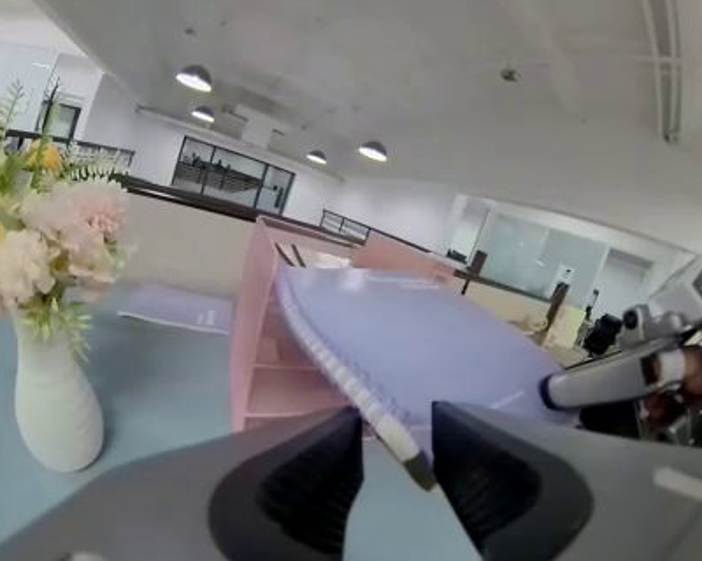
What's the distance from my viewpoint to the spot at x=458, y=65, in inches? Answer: Roughly 106.2 in from the viewpoint.
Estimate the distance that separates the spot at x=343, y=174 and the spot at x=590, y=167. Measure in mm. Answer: Close to 5238 mm.
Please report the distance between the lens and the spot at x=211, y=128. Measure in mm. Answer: Somewhere near 5825 mm.
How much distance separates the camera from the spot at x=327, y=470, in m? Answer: 0.084 m.
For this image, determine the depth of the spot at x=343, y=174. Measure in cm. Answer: About 635.0 cm from the camera.
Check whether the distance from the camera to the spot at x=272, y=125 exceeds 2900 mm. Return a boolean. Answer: true
